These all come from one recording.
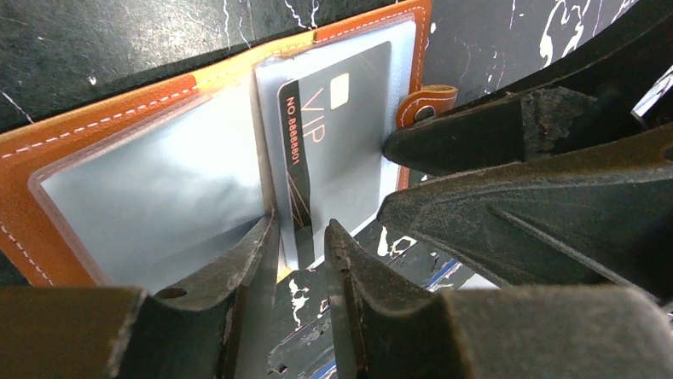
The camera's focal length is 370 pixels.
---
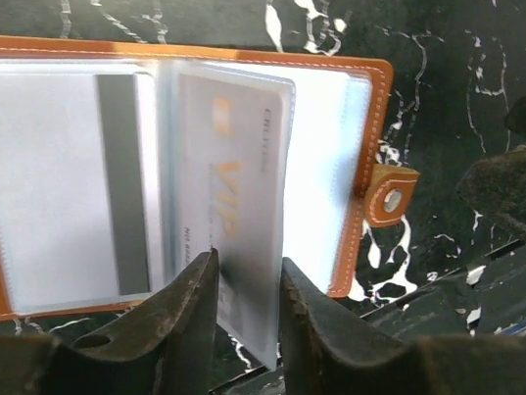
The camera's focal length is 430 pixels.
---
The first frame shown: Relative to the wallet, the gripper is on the right.
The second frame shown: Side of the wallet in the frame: left.
